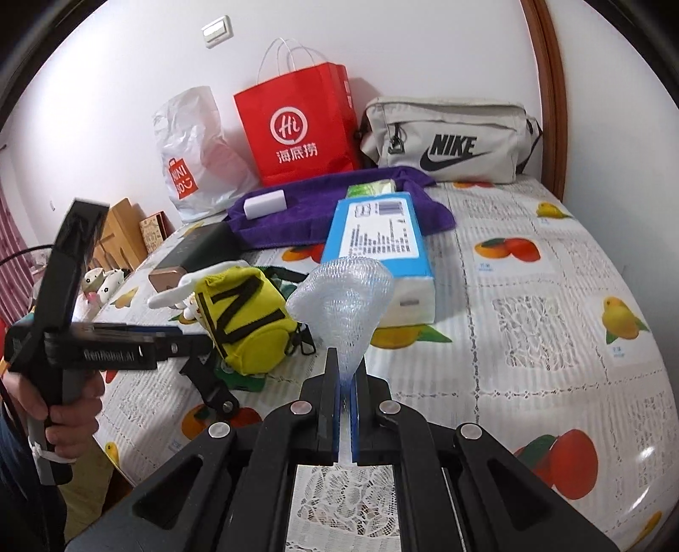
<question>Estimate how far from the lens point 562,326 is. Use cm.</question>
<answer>17.1 centimetres</answer>
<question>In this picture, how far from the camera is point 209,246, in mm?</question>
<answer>310 millimetres</answer>
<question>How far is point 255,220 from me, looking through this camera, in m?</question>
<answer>0.465 metres</answer>
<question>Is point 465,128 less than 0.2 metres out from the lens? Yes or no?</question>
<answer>no</answer>
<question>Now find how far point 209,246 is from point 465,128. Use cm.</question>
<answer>47.8 centimetres</answer>
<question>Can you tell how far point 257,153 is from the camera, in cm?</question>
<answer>51.8 centimetres</answer>
